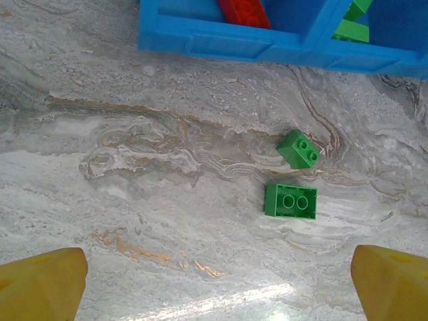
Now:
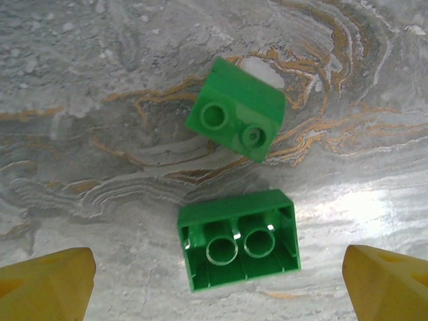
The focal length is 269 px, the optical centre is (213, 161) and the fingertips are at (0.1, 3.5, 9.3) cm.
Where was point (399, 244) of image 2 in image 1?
[345, 233]
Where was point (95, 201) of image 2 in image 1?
[231, 170]
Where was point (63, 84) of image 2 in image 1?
[235, 118]
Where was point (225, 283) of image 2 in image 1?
[287, 216]
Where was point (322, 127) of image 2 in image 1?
[323, 169]
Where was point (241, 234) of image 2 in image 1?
[296, 196]
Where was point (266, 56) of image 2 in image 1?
[308, 135]
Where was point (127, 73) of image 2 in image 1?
[260, 123]
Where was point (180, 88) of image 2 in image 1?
[276, 136]
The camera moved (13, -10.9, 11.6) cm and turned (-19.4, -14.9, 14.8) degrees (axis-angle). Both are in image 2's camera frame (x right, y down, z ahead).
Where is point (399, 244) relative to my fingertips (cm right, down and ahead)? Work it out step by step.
Same point in image 1: (345, 233)
Lens distortion: small
Corrected for the turn = (345, 233) rotated by (19.4, 14.9, -14.8) degrees = (449, 93)
Shift in y = 93 - 244 = -151 px
Pixels from centre = 93 - 161 = -68 px
Depth = (focal length * move down - pixels from centre * move ahead) / shift = (269 * (-10.9) - (-68) * 11.6) / (-151) = (-2932.1 - (-788.8)) / (-151) = -2143.3 / (-151) = 14.2 cm
Right of the camera: about 10.0 cm
Down from the camera: about 4.5 cm
From the fingertips = (right, down, depth) - fingertips = (10.0, 4.5, 14.2) - (0.1, 3.5, 9.3) = (9.9, 1.0, 4.9) cm
Would the fingertips close on that exact spot? no
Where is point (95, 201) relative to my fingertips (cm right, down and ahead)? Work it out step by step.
Same point in image 1: (231, 170)
Lens distortion: small
Corrected for the turn = (231, 170) rotated by (19.4, 14.9, -14.8) degrees = (296, 59)
Shift in x = 296 - 95 = 201 px
Pixels from centre = 296 - 213 = 83 px
Depth = (focal length * move right - pixels from centre * move ahead) / shift = (269 * 13 - 83 * 11.6) / 201 = (3497 - 962.8) / 201 = 2534.2 / 201 = 12.6 cm
Right of the camera = (x - centre x) * depth / focal length = (95 - 213) * 12.6 / 269 = -5.5 cm
Down from the camera = (y - centre y) * depth / focal length = (201 - 161) * 12.6 / 269 = 1.9 cm
From the fingertips = (right, down, depth) - fingertips = (-5.5, 1.9, 12.6) - (0.1, 3.5, 9.3) = (-5.6, -1.6, 3.3) cm
Would the fingertips close on that exact spot? no
